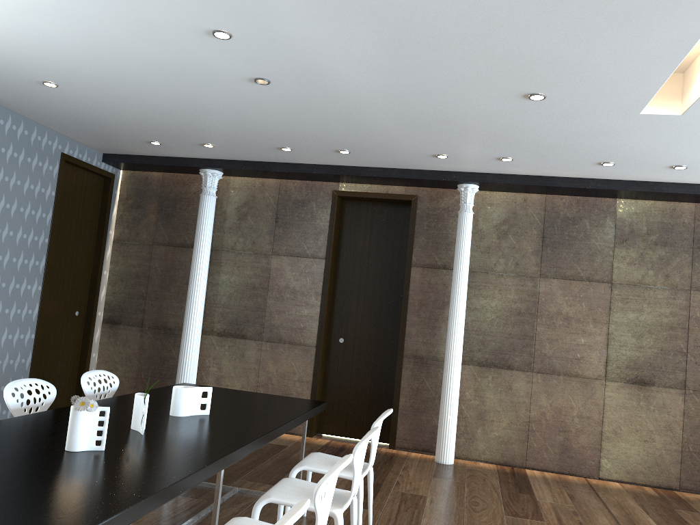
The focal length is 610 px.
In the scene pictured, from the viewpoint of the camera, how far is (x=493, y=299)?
653 cm

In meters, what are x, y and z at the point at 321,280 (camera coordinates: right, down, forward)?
(-0.32, 0.21, 6.92)

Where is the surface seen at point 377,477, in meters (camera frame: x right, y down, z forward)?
(0.25, 1.91, 5.39)

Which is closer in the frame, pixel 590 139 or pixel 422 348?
pixel 590 139

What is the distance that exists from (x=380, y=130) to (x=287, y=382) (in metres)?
3.16

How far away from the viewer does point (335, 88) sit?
430 cm

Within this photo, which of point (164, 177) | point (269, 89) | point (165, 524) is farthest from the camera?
point (164, 177)

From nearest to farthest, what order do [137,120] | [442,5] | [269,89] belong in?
1. [442,5]
2. [269,89]
3. [137,120]

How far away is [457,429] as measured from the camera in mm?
6466

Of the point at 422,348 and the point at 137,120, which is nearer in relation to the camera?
the point at 137,120

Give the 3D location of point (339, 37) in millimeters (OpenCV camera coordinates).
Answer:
(-61, -1297, 3489)

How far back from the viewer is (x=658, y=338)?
20.2 feet

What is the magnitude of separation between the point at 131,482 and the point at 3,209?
4.48m

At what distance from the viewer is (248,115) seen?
5.12 metres

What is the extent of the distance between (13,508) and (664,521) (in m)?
4.91

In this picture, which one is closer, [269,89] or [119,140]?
[269,89]

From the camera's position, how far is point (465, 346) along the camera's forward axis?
21.4 ft

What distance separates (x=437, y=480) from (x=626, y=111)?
3470mm

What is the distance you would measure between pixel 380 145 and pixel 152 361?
3.83 meters

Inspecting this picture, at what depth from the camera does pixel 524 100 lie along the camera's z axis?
4170 mm

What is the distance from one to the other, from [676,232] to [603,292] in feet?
3.13

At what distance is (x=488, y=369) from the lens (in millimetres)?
6463

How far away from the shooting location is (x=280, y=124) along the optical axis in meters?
5.28
